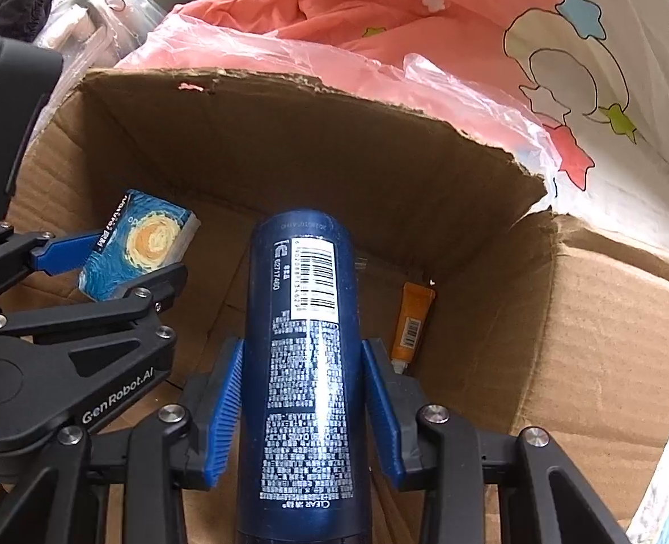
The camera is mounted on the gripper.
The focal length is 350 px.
1. how far is the spot at pixel [381, 313] from the spot at pixel [494, 292] in real life
(Unit: centimetres) A rough figure will do.
11 cm.
2. I'm wondering how far the spot at pixel [148, 283] is from the spot at pixel [410, 348]. (Unit: centimetres) A rough figure will do.
17 cm.
3. Is the spot at pixel [127, 121] nearer the camera than the spot at pixel [381, 313], or is it the reverse?
The spot at pixel [127, 121].
4. What's the as-the-crow-flies distance from the spot at pixel [71, 21] to the spot at pixel [127, 121], in centimetres? A rough figure will do.
27 cm.
5. Check whether the spot at pixel [148, 283] lies at a greater depth than the spot at pixel [228, 229]. Answer yes or no.
No.
6. How far into the scene is the spot at pixel [410, 348], counting from the camera, in centimetres? A rough figure will do.
23 cm.
7. Camera distance of the spot at pixel [71, 21], in centimetres? A rough figure will do.
23 cm.
8. The spot at pixel [494, 292]: more than 20 cm from the lens or not? Answer yes or no.
No.
